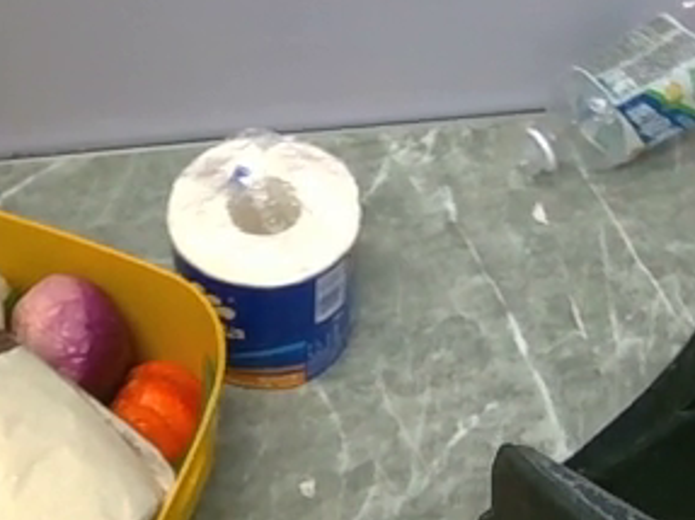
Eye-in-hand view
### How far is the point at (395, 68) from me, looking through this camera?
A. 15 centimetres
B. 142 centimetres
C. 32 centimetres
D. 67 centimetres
D

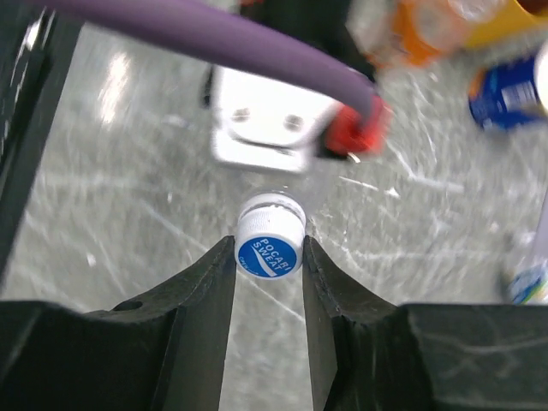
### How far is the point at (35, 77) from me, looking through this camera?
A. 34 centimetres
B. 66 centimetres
A

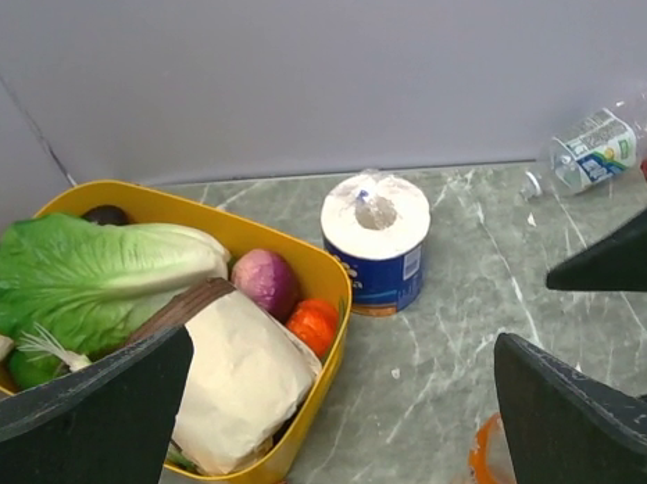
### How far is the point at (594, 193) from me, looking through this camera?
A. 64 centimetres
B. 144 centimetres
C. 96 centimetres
A

